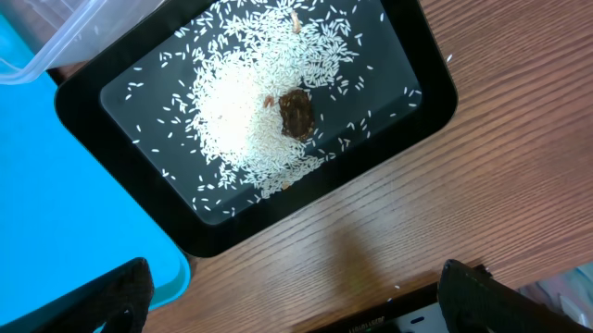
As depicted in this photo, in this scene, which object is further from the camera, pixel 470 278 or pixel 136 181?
pixel 136 181

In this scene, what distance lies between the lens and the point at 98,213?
0.303m

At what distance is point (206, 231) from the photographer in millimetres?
309

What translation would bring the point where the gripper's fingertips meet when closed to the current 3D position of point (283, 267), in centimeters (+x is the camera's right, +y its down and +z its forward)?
(-1.2, 8.2, 24.6)

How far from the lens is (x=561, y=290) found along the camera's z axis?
36.8 cm

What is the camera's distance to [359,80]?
0.863ft

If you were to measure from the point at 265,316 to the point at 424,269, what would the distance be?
199 mm

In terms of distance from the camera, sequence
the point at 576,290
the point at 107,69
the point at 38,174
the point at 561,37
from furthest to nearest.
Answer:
1. the point at 576,290
2. the point at 38,174
3. the point at 561,37
4. the point at 107,69

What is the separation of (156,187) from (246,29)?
16.7 centimetres

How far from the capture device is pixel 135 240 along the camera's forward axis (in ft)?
1.040

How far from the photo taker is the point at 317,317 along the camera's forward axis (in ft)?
1.203

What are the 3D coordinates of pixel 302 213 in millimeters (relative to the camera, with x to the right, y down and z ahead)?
(9, 50, 315)

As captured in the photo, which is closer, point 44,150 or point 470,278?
point 470,278

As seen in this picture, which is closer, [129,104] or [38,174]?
[129,104]

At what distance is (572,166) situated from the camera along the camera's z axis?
305 mm

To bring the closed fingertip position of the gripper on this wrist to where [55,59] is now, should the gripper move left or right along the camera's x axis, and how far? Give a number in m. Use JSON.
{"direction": "left", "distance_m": 0.127}

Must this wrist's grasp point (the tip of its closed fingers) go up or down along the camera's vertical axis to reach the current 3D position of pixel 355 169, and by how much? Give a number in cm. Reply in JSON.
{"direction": "up", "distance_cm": 3.1}

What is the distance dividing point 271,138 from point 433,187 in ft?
0.568

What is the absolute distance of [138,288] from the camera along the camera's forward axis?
3.46 inches

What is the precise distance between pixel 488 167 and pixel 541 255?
0.475 feet

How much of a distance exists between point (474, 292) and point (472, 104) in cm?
25.0

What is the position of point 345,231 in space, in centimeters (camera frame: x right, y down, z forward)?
(5.5, 7.2, 32.5)

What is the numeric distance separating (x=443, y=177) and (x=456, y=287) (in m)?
0.245

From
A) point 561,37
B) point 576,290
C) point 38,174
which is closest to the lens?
point 561,37

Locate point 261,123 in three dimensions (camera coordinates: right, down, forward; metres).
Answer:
(-0.029, -0.038, 0.272)

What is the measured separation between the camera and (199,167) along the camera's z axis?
28.9cm

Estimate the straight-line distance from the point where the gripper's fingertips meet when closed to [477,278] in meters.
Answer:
0.051
